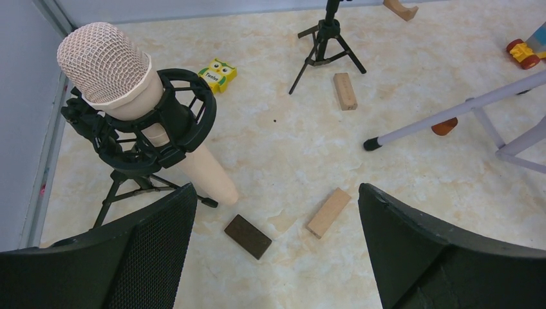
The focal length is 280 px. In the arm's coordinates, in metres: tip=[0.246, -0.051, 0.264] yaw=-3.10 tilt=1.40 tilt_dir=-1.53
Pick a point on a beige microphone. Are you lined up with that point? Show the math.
Beige microphone: pixel (105, 64)
Where the gripper would land if lowered straight down: (271, 265)
Offset right in the picture ≈ -0.099 m
Offset up in the picture ≈ 0.065 m
Picture right, in the arm's axes = (cos(yaw), sin(yaw)) = (cos(-3.10), sin(-3.10)) = (-0.999, -0.042)
Picture up, in the arm's axes = (-sin(yaw), cos(yaw)) = (0.042, -0.999)
Move = offset right · picture right + offset up · picture up = -0.099 · (-0.999, -0.042) + 0.065 · (0.042, -0.999) = (0.102, -0.061) m
Target = tip + move = (0.246, -0.051) + (0.102, -0.061) = (0.348, -0.112) m
Distance to move = √(0.102² + (-0.061)²) = 0.119 m
Lined up (within 0.02 m)? 0.119 ≥ 0.02, so no
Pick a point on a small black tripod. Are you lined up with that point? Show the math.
Small black tripod: pixel (326, 29)
Where the gripper would land if lowered straight down: (271, 265)
Offset right in the picture ≈ 0.083 m
Offset up in the picture ≈ 0.346 m
Picture right, in the arm's axes = (cos(yaw), sin(yaw)) = (cos(-3.10), sin(-3.10)) = (-0.999, -0.042)
Picture up, in the arm's axes = (-sin(yaw), cos(yaw)) = (0.042, -0.999)
Move = offset right · picture right + offset up · picture up = 0.083 · (-0.999, -0.042) + 0.346 · (0.042, -0.999) = (-0.068, -0.349) m
Target = tip + move = (0.246, -0.051) + (-0.068, -0.349) = (0.178, -0.400) m
Distance to move = √((-0.068)² + (-0.349)²) = 0.356 m
Lined up (within 0.02 m)? 0.356 ≥ 0.02, so no
